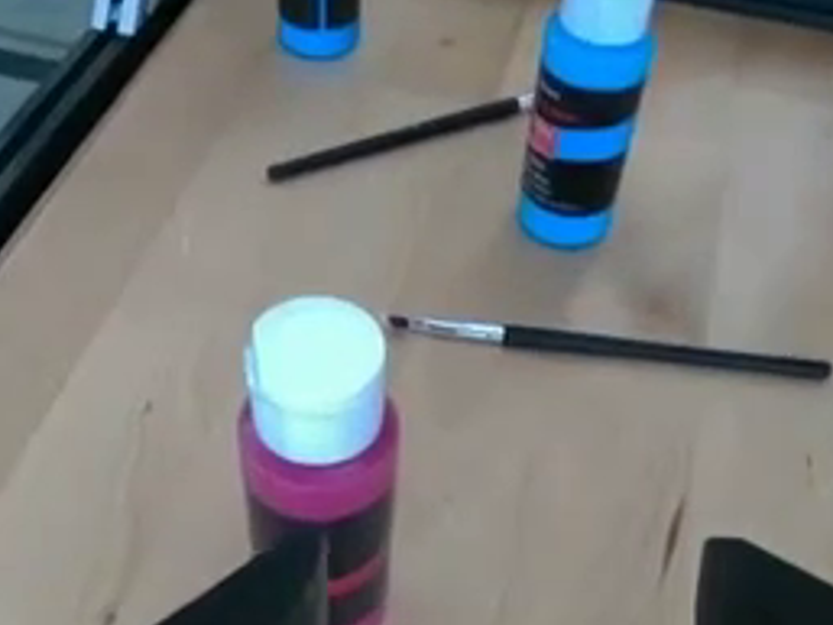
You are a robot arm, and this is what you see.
Shifting my gaze from the cap at column 319, row 341 to the dark handle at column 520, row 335 in this shot, do my eyes move left or right?
Right.
To slide the dark handle until it touches the pink bottle at column 319, row 425, which way, right or left, must the dark handle be pushed as seen in the image?
Left.
If I'm facing the camera, should I look to my right or left of the cap at column 319, row 341 to find the blue paint bottle at column 601, row 37?
Left.
